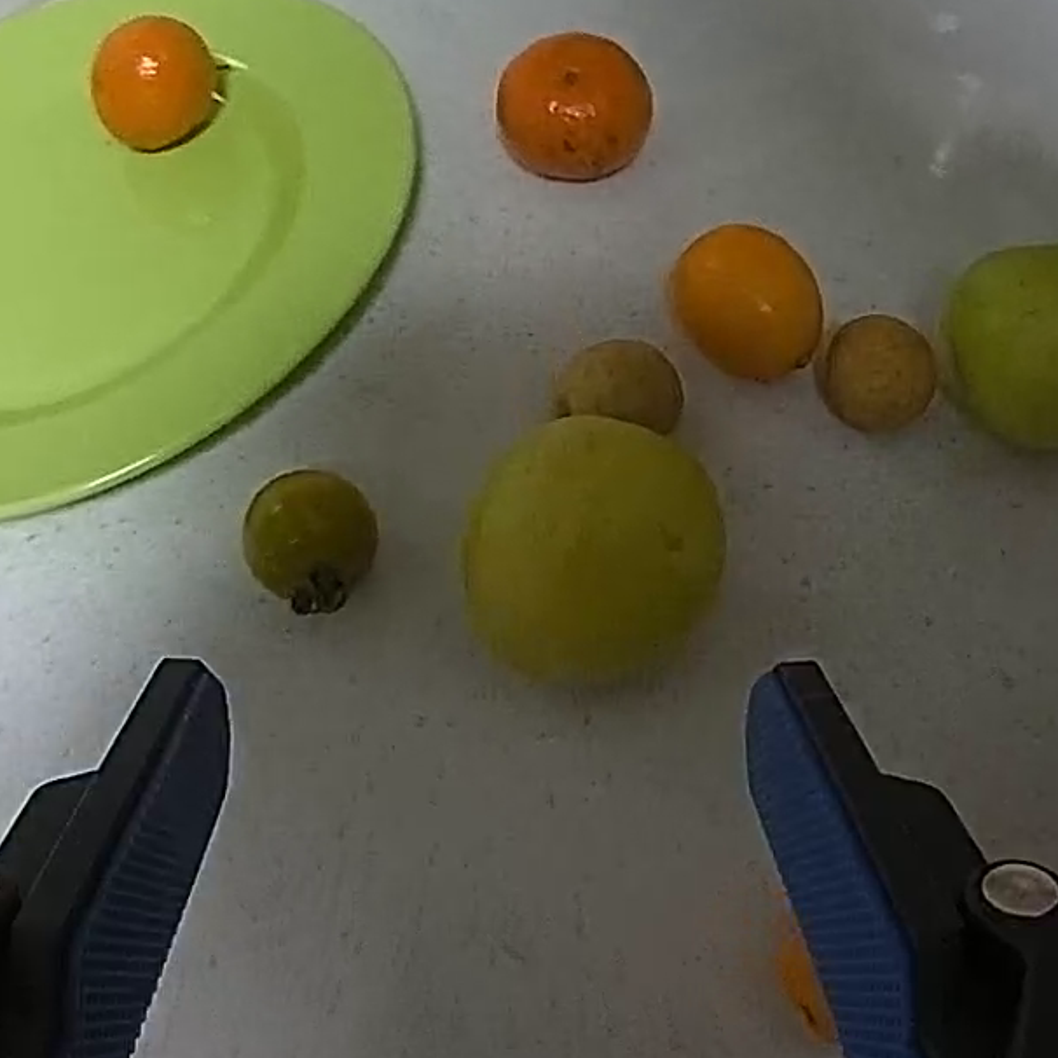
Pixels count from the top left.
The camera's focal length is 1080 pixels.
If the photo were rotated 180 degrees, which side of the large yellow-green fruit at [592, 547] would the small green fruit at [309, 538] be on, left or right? Right.
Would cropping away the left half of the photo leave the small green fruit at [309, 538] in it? No.
